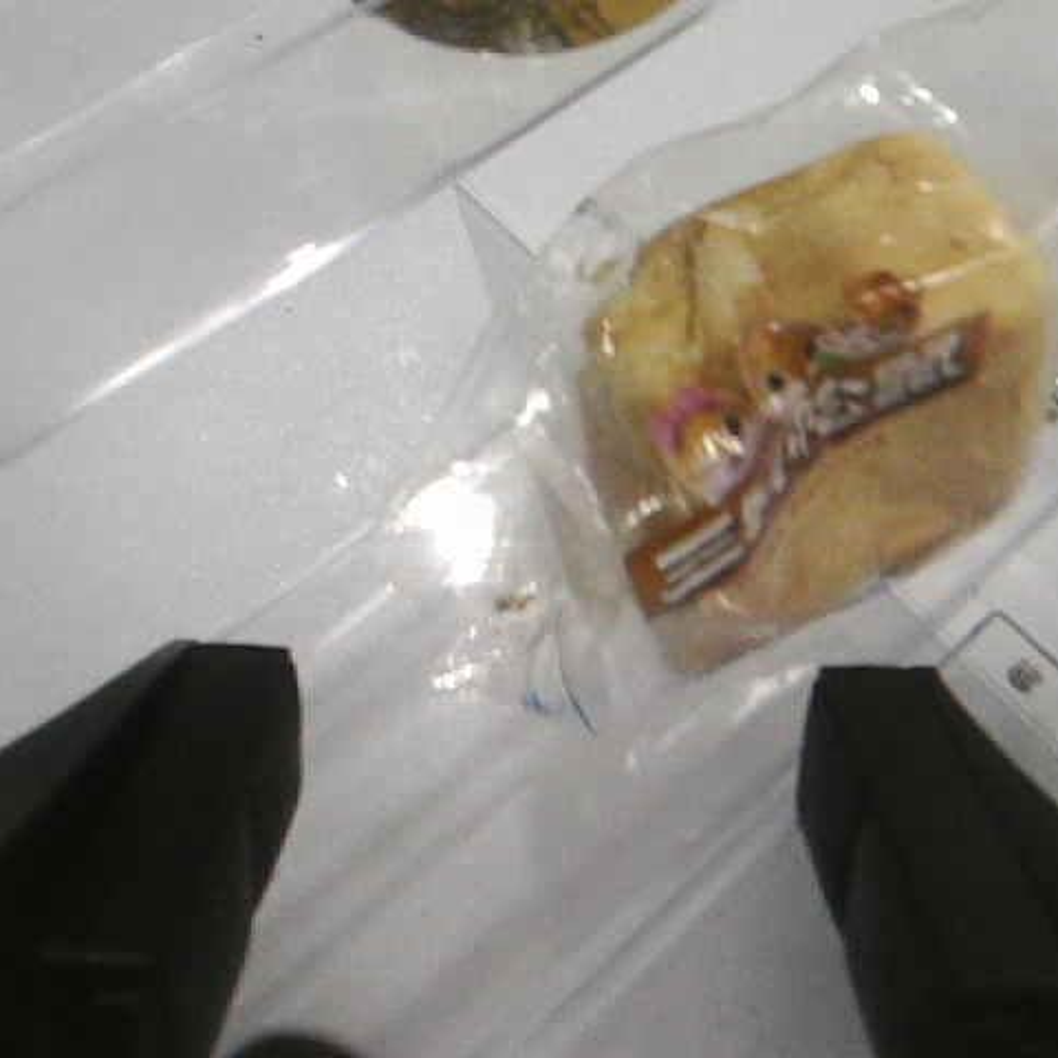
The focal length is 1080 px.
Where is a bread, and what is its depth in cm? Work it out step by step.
Location: (814, 373)
Edge pixels: (601, 489), (1043, 275)
Apparent size = sqrt((1043 - 601)^2 + (489 - 275)^2) = 491 px
True size: about 7.1 cm
Depth = focal length * true size / apparent size = 1080 * 7.1 / 491 = 15.6 cm
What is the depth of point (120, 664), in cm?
31.4
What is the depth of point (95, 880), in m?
0.079
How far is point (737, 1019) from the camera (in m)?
0.269
